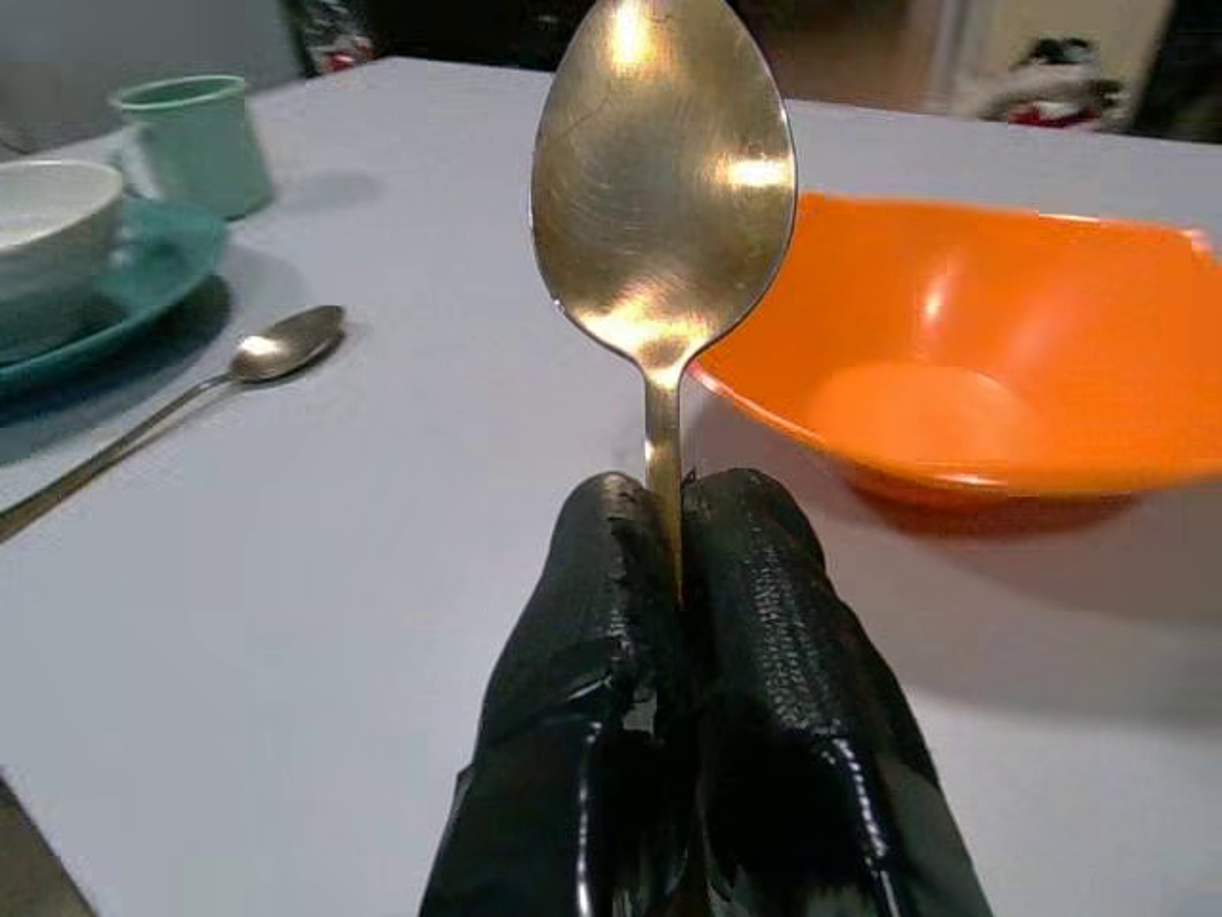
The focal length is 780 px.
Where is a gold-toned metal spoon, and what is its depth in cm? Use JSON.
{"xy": [663, 182], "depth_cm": 11.8}
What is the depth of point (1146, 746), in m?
0.188
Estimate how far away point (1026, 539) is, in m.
0.242
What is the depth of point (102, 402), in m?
0.337
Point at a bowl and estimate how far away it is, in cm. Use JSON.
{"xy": [969, 354], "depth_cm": 31.0}
